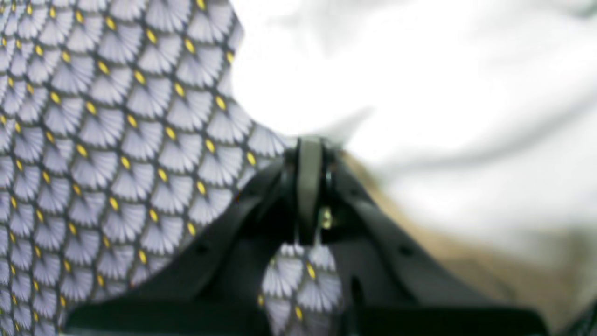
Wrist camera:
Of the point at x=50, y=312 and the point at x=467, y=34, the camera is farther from the point at x=50, y=312.
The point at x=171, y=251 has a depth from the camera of 16.4 cm.
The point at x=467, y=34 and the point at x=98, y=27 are 22.4 cm apart.
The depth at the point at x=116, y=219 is 16.7 cm.
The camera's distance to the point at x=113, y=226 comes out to 16.8 cm.
